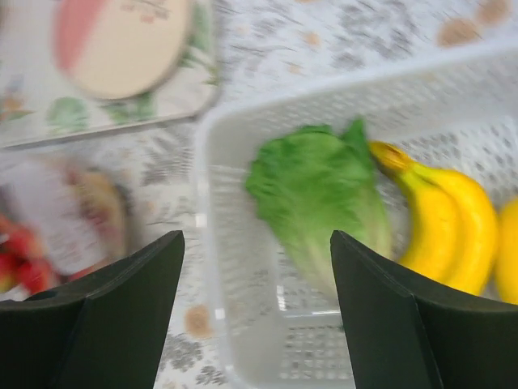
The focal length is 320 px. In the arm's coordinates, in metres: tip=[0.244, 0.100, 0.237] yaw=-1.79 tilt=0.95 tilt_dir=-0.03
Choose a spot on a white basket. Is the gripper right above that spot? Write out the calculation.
White basket: at (447, 107)
Going straight down, the gripper lands at: (297, 227)
Offset right in the picture ~ 0.138 m
Offset up in the picture ~ 0.114 m
Picture right, in the arm's axes = (cos(yaw), sin(yaw)) = (cos(-1.79), sin(-1.79)) = (-0.217, -0.976)
Picture up, in the arm's axes = (-sin(yaw), cos(yaw)) = (0.976, -0.217)
Move = offset right * picture right + offset up * picture up = 0.138 * (-0.217, -0.976) + 0.114 * (0.976, -0.217) = (0.081, -0.159) m
New position = tip + move = (0.244, 0.100) + (0.081, -0.159) = (0.325, -0.059) m
Distance to move = sqrt(0.081**2 + (-0.159)**2) = 0.178 m
Lined up (within 0.02 m)? 0.178 >= 0.02, so no
